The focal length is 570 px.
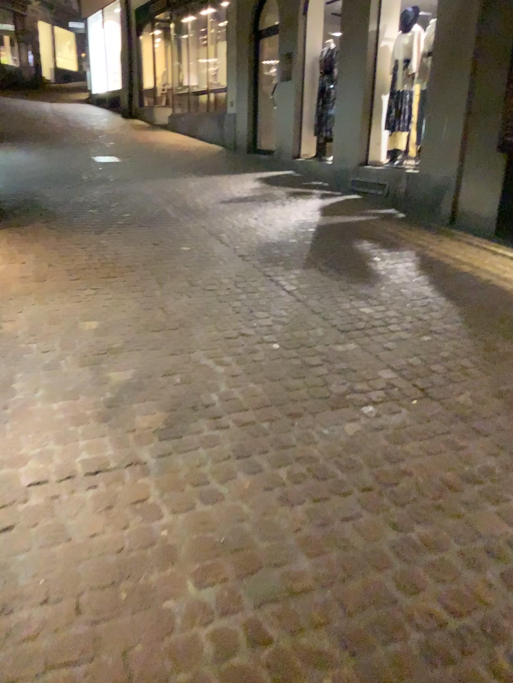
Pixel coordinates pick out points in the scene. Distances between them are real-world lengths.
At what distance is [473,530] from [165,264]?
121 inches

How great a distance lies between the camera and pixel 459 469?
2199 millimetres

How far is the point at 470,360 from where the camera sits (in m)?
3.11

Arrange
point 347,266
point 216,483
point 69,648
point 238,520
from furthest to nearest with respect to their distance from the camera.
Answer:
point 347,266 > point 216,483 > point 238,520 > point 69,648

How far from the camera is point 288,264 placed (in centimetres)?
448

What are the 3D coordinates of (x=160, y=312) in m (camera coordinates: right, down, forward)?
(-0.58, -0.13, 3.45)

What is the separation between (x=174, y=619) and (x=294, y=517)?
0.53 m

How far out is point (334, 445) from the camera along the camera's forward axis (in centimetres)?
229

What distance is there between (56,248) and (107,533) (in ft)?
10.8

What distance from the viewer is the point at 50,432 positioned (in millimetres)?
2248

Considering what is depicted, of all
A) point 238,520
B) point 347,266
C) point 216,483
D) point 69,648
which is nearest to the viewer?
point 69,648

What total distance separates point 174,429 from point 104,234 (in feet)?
10.2

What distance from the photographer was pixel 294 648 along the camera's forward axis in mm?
1442

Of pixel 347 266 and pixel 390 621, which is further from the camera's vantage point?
pixel 347 266

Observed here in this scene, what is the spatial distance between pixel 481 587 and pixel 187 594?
2.83 feet

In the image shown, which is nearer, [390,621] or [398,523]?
[390,621]

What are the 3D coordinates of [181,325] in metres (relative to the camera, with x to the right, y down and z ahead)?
(-0.43, -0.05, 3.29)

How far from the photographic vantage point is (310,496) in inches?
78.3

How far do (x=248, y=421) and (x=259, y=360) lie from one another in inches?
23.0

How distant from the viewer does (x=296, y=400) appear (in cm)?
260

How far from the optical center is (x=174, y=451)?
2189 millimetres

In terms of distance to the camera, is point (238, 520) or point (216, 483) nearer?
point (238, 520)

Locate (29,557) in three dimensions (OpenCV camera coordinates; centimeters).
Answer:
(-66, 66, 166)
